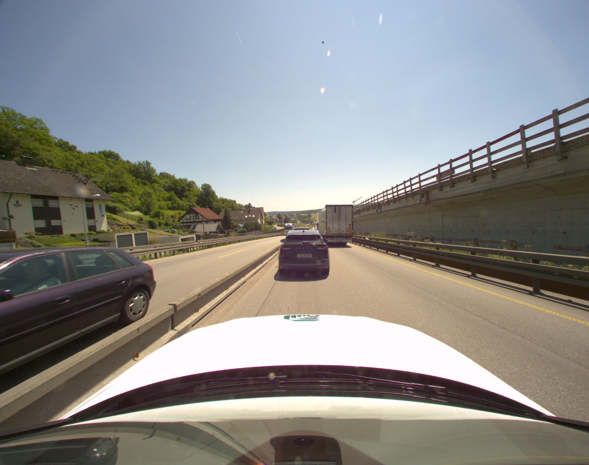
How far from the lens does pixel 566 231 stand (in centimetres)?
846

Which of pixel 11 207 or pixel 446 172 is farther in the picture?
pixel 11 207

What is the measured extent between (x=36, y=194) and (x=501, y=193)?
4716cm

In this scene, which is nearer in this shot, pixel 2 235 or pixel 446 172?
pixel 446 172

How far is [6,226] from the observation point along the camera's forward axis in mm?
26506

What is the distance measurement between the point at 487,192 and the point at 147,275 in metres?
14.2

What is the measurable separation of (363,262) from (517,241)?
289 inches

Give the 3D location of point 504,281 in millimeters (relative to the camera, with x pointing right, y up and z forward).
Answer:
(6017, -1455, 6434)

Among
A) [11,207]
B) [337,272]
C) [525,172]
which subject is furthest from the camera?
[11,207]

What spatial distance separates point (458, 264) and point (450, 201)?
245 inches

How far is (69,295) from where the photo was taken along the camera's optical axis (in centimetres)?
275

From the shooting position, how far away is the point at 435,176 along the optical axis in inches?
577

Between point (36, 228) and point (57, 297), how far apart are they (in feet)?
136

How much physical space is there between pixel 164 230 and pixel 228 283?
6200 cm

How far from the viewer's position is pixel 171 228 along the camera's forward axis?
58.3 meters

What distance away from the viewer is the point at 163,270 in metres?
4.64

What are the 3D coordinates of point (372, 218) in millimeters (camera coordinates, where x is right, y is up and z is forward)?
(10687, 1810, 31887)

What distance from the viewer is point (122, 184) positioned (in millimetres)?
66251

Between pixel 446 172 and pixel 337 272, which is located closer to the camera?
pixel 337 272

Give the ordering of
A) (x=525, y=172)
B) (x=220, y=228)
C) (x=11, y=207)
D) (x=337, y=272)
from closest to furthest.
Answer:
(x=337, y=272), (x=525, y=172), (x=11, y=207), (x=220, y=228)

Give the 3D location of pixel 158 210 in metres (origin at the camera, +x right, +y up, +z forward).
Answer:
(-41.39, 5.99, 65.31)

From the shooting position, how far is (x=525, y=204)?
32.8 feet

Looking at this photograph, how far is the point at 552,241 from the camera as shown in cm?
899
